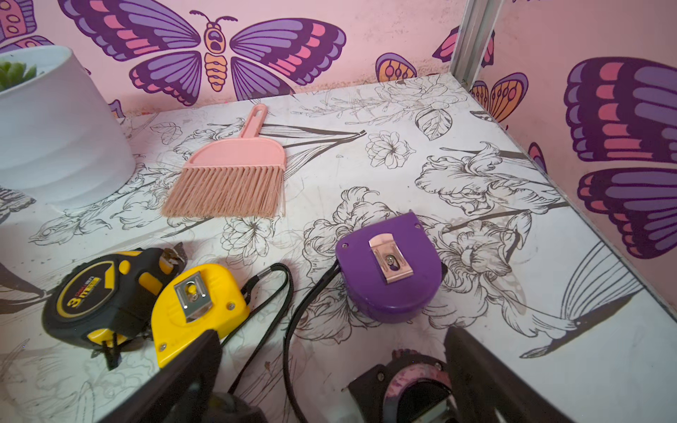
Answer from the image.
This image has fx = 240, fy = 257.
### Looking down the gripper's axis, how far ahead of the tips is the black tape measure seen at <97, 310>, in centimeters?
4.6 cm

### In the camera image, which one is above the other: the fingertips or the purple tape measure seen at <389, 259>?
the purple tape measure seen at <389, 259>

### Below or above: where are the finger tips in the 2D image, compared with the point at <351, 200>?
below

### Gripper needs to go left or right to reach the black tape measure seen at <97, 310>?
left

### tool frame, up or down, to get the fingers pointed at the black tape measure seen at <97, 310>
down

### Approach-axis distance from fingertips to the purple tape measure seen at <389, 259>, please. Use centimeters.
6.9 cm

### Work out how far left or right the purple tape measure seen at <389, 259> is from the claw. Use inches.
right by 1.5 in

